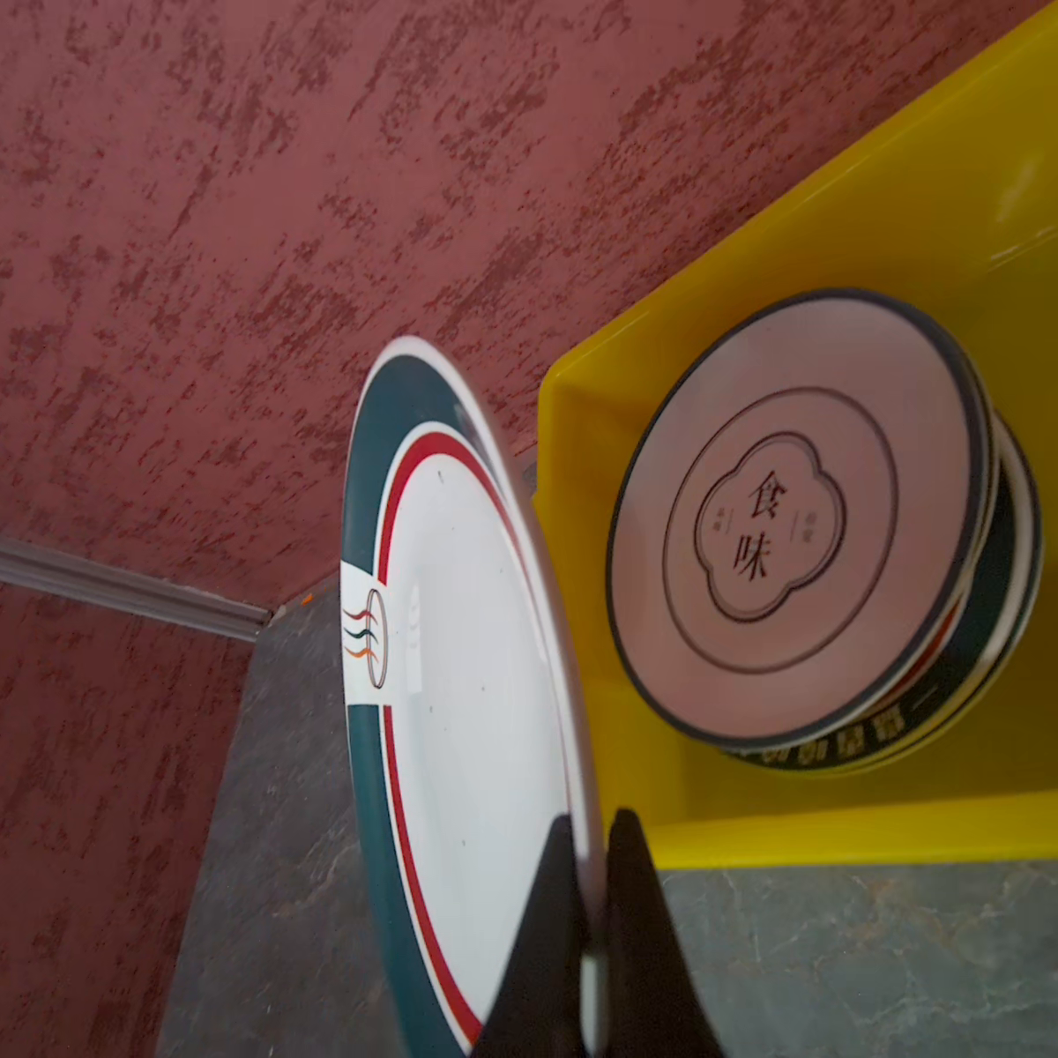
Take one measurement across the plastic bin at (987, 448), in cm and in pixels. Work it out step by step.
Physical size ~ 25.1 cm
Edges: (987, 50), (987, 858)
Size in the image = 858 - 50 = 808 px
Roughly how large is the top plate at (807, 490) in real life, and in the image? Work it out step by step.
Physical size ~ 17.1 cm
Edges: (671, 721), (926, 317)
Size in the image = sqrt((926 - 671)**2 + (721 - 317)**2) = 478 px
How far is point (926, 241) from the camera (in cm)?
26.5
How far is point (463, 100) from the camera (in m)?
0.300
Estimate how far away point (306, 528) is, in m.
0.665
